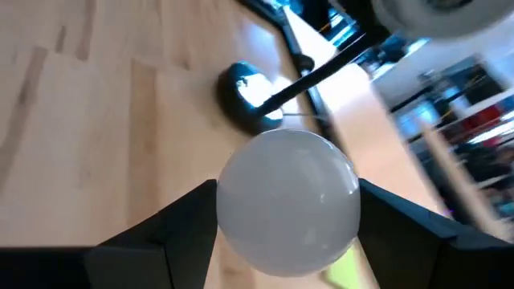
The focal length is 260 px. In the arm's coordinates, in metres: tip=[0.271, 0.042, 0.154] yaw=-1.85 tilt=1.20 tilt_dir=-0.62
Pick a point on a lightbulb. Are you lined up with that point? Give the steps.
Lightbulb: pixel (287, 200)
Going straight down, the gripper lands at: (286, 190)
Gap right in the picture ≈ -0.009 m
Gap up in the picture ≈ -0.012 m
Picture right, in the arm's axes = (cos(yaw), sin(yaw)) = (cos(-1.85), sin(-1.85)) = (-0.276, -0.961)
Picture up, in the arm's axes = (-sin(yaw), cos(yaw)) = (0.961, -0.276)
Move = gap right × picture right + gap up × picture up = -0.009 × (-0.276, -0.961) + (-0.012) × (0.961, -0.276) = (-0.009, 0.012) m
Target = tip + move = (0.271, 0.042) + (-0.009, 0.012) = (0.262, 0.054) m
Distance to move = √((-0.009)² + 0.012²) = 0.015 m
Lined up (within 0.02 m)? 0.015 < 0.02, so yes
